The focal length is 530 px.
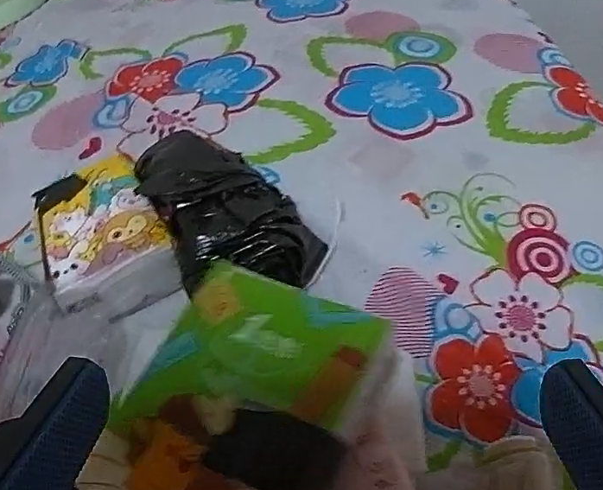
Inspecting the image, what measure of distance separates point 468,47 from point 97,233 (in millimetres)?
264

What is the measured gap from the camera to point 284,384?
0.11 metres

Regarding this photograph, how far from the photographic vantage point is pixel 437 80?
0.976ft

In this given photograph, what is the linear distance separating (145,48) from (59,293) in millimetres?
256

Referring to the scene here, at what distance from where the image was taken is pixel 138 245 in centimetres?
19.0

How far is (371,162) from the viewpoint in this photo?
0.25 m

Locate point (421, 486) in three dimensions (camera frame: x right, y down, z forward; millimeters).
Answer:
(34, 71, 142)

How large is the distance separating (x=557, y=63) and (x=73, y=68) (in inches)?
13.76

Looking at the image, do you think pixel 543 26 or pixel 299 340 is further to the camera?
pixel 543 26

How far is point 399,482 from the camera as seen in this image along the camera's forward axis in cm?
12.0

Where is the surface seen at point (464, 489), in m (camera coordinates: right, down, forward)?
(0.047, 0.072, 0.139)

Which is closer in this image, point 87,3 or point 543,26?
point 87,3

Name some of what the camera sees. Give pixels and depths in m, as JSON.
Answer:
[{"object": "tissue pack", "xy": [260, 356], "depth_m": 0.116}, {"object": "bench", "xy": [588, 175], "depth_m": 0.228}]

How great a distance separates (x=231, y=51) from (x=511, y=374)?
284 mm

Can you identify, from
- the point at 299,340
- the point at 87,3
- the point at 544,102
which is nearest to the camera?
the point at 299,340

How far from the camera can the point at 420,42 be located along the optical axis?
1.100ft

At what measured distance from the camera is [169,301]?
0.661ft

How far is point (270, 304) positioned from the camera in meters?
0.12
